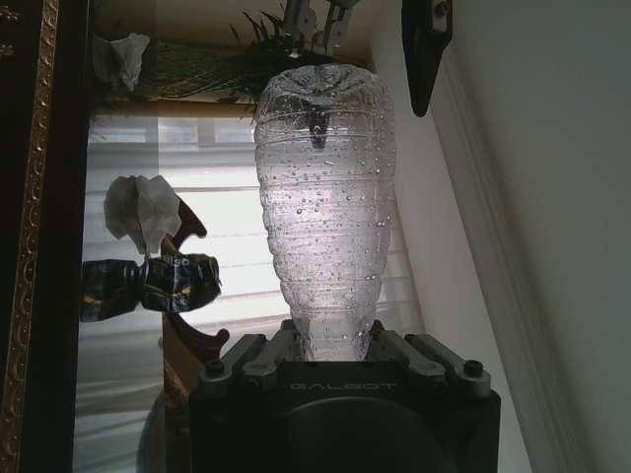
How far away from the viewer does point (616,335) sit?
59.9in

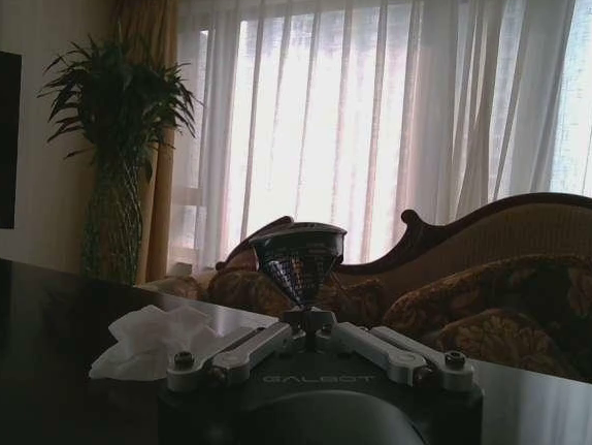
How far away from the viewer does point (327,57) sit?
93.1in

